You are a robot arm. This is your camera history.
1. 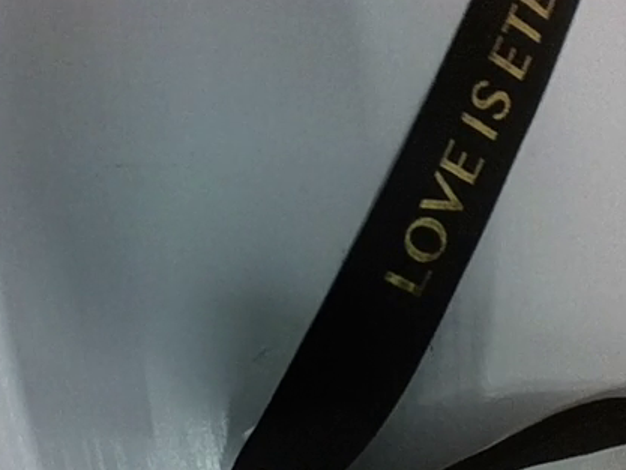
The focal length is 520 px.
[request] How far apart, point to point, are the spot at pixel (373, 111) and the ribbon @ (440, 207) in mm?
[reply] Approx. 25 mm.
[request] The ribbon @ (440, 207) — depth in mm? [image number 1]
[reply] Approx. 111 mm.
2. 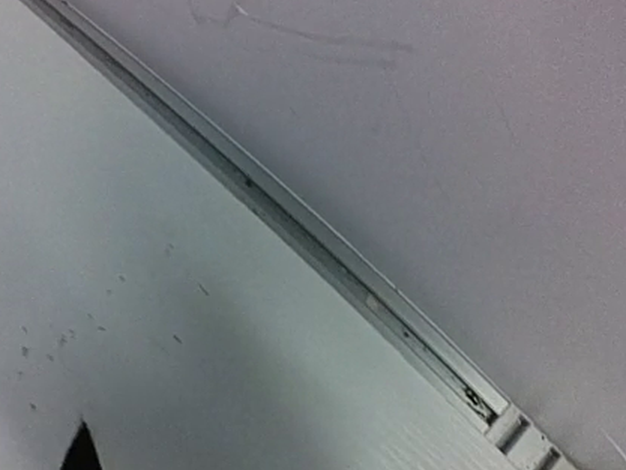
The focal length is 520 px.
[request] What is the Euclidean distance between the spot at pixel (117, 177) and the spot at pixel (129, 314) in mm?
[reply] Approx. 91 mm.
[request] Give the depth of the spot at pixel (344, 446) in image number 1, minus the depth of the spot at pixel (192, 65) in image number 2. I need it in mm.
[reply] -187 mm.
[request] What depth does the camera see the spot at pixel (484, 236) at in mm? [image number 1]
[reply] Approx. 113 mm.
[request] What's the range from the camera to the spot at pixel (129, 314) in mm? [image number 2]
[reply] Approx. 278 mm.
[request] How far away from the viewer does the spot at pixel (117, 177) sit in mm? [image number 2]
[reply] Approx. 312 mm.
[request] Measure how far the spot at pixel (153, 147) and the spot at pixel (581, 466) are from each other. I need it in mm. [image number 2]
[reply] Approx. 330 mm.
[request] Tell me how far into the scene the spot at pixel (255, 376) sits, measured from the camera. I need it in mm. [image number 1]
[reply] Approx. 111 mm.
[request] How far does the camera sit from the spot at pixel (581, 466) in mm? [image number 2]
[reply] Approx. 254 mm.
